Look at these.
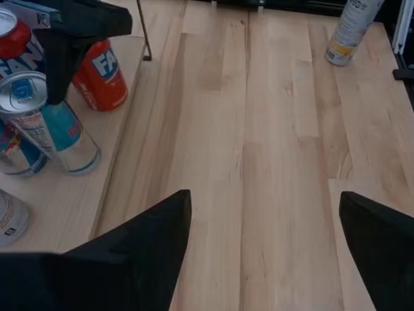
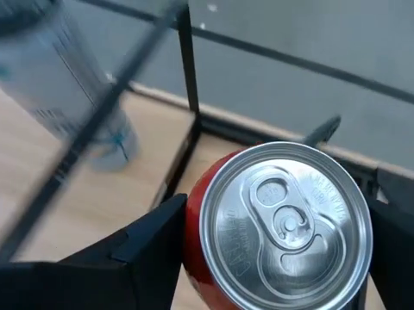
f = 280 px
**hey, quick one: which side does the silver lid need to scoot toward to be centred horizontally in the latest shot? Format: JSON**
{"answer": "left"}

